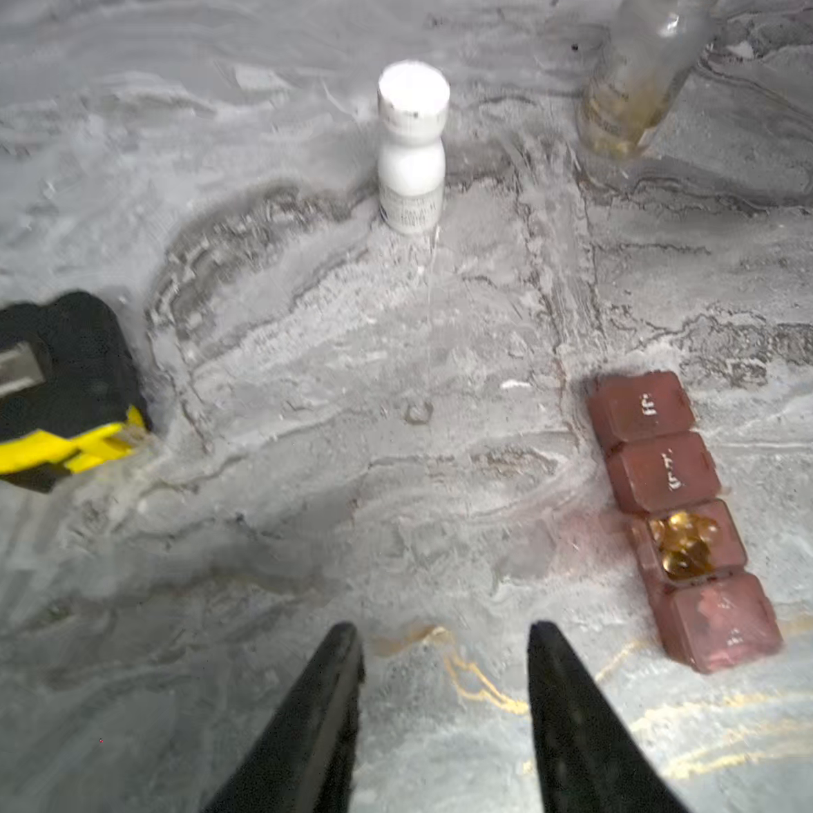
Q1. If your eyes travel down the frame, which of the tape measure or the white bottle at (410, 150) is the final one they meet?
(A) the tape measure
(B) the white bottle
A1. (A)

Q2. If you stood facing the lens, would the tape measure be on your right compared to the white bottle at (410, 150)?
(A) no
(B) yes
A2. (B)

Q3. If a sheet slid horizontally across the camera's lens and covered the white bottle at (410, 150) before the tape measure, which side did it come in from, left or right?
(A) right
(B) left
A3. (A)

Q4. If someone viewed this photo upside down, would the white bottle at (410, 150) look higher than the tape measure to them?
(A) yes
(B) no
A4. (B)

